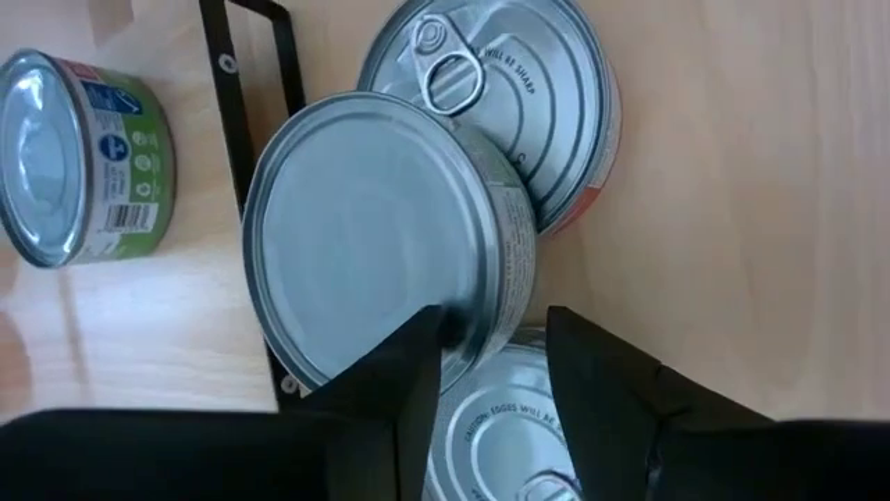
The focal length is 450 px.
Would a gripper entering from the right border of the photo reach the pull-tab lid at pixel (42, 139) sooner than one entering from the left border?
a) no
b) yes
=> a) no
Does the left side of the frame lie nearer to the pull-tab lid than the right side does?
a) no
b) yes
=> b) yes
